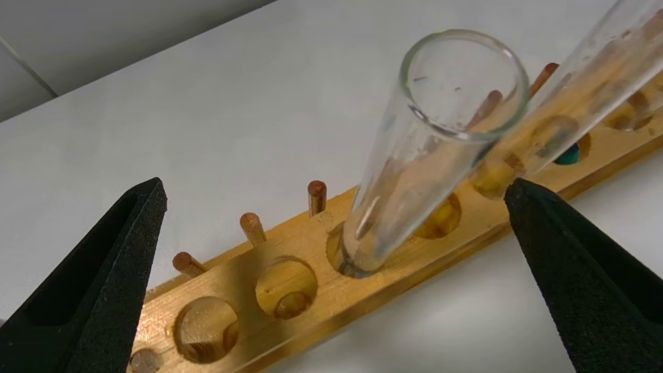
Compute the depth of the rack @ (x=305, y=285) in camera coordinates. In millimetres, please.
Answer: The depth is 156 millimetres.
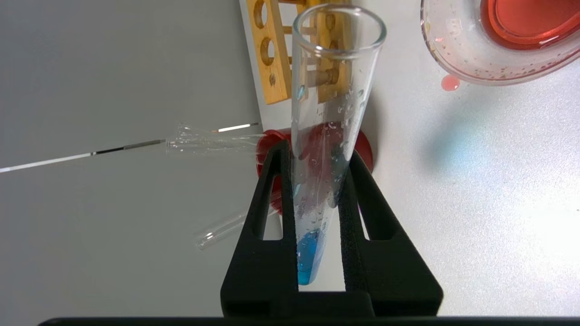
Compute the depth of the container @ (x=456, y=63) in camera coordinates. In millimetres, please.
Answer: The depth is 170 millimetres.
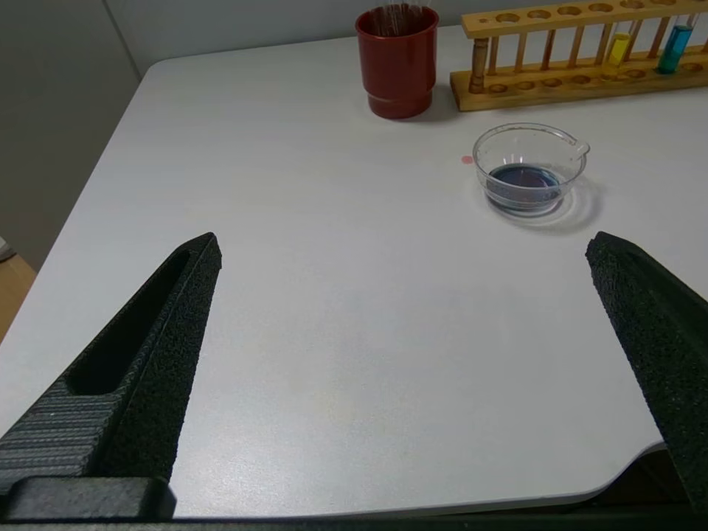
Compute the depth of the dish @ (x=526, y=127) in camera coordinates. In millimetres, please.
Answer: The depth is 406 millimetres.
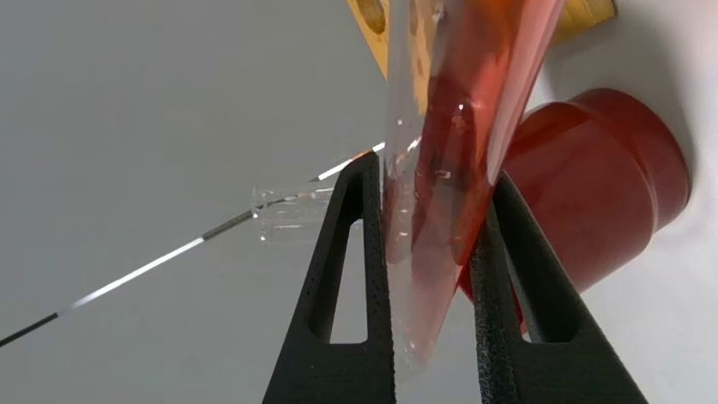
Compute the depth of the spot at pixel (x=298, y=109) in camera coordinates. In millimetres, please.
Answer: The depth is 413 millimetres.
